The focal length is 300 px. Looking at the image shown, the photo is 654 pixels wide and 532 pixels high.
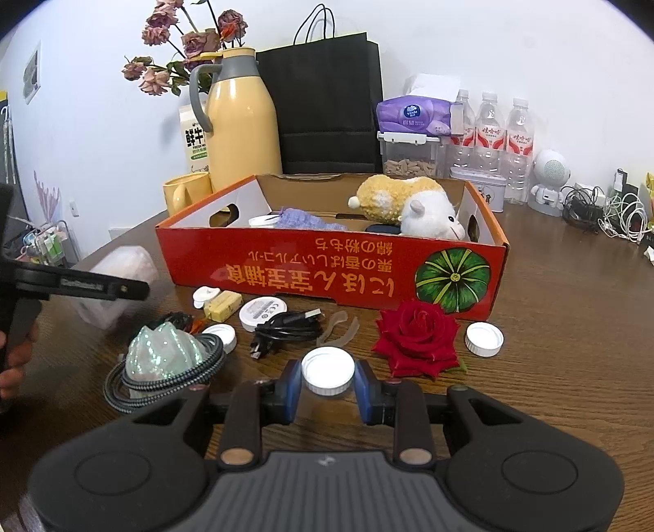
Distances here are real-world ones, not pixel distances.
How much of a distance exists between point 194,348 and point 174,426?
113 mm

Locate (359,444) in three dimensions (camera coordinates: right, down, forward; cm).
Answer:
(1.8, 8.3, 15.6)

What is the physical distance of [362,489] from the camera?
0.047 meters

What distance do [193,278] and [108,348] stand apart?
0.384 ft

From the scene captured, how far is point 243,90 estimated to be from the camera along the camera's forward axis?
419 mm

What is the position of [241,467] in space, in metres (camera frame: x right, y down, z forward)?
(-0.017, 0.035, 0.053)

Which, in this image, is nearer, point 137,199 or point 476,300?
point 476,300

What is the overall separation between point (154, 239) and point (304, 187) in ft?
0.893

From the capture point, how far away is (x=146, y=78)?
0.435 meters

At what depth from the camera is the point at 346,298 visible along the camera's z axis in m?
0.256

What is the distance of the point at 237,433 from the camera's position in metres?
0.065

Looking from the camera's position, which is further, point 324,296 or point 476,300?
point 324,296

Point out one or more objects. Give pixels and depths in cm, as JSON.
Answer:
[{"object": "red carton", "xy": [327, 274], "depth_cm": 24.8}, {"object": "white cap", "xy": [328, 370], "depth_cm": 12.8}]

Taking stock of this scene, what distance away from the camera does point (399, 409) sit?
3.13 inches

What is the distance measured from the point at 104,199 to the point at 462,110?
139.0cm

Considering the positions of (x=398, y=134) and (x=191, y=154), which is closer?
(x=398, y=134)

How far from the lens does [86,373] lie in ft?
0.668

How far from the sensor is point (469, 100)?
0.476m
